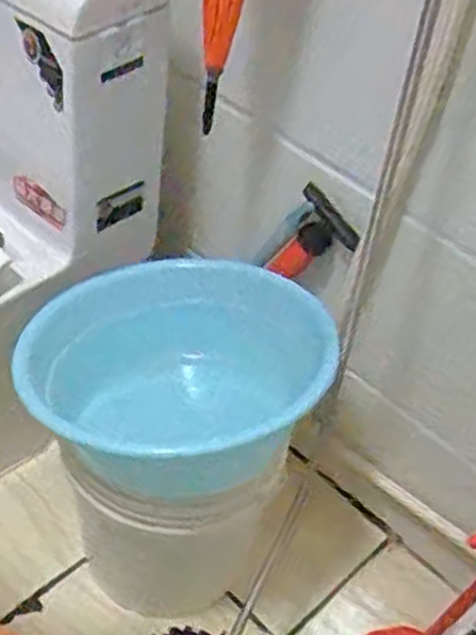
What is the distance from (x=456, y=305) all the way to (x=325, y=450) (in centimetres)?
40.9

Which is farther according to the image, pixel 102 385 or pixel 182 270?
pixel 182 270

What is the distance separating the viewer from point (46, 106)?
1.023 m

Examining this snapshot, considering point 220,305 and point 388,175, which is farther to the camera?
point 220,305

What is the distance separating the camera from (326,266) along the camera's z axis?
1171 mm

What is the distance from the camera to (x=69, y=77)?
96.8 centimetres

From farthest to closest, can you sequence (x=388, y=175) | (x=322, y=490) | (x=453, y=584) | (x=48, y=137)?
(x=322, y=490) → (x=453, y=584) → (x=48, y=137) → (x=388, y=175)

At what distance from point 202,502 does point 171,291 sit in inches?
11.38

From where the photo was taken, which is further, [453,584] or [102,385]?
[453,584]

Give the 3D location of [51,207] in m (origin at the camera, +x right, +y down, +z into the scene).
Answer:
(-0.259, -0.152, 1.126)

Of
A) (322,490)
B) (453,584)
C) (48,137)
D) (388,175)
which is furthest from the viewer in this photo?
(322,490)

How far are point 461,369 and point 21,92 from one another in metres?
0.682

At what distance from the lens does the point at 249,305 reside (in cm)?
106.1

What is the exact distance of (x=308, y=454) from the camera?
141.4 centimetres

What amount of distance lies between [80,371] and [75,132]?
299 mm

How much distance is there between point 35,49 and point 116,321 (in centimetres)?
34.4

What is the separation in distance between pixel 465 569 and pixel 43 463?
696mm

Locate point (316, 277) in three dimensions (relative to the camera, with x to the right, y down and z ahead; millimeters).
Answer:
(112, -56, 1191)

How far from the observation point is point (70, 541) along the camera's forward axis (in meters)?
1.315

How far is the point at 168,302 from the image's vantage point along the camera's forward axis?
3.551 feet

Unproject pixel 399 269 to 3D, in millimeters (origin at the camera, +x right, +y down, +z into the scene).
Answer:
(214, -63, 1108)

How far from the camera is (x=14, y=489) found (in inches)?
52.70

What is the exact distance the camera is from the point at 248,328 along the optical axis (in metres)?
1.052
